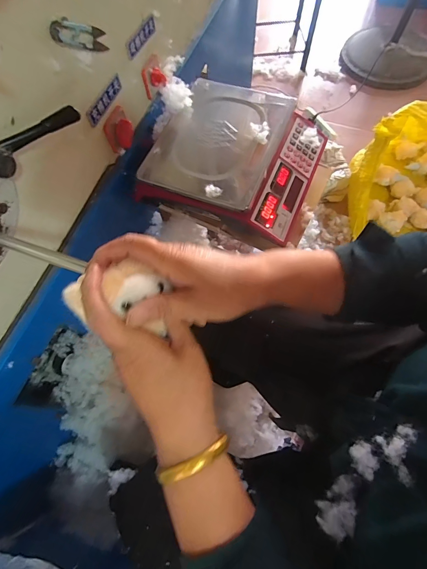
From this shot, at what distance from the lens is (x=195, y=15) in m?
0.693

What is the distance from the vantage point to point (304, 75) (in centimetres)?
144.3

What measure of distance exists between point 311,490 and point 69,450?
547 mm

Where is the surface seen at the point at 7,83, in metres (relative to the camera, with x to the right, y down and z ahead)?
(-0.234, -0.230, 0.359)

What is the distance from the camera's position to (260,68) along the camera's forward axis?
1460 millimetres

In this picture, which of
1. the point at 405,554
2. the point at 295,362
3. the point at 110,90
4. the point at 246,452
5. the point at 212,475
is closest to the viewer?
the point at 405,554

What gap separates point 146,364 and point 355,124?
1.494 metres

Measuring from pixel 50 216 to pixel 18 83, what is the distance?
17.4cm

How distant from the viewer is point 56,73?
0.411 metres

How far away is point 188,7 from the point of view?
66.1 centimetres

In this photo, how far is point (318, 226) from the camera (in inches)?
44.47

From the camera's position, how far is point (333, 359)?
42.1cm

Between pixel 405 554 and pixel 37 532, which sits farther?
pixel 37 532

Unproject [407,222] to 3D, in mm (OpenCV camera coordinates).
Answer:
(694, -222, 1127)

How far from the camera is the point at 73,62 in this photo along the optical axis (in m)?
0.428

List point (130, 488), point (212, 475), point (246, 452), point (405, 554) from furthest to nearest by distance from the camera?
1. point (246, 452)
2. point (130, 488)
3. point (212, 475)
4. point (405, 554)

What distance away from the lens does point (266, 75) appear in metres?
1.464

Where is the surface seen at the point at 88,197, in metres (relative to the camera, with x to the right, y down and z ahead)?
(-0.216, -0.151, 0.545)

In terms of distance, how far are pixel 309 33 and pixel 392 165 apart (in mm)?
762

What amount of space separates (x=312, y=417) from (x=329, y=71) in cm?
162.3

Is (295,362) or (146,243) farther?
(295,362)

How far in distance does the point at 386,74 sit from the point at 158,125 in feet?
4.461

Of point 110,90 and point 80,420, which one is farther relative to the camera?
point 80,420
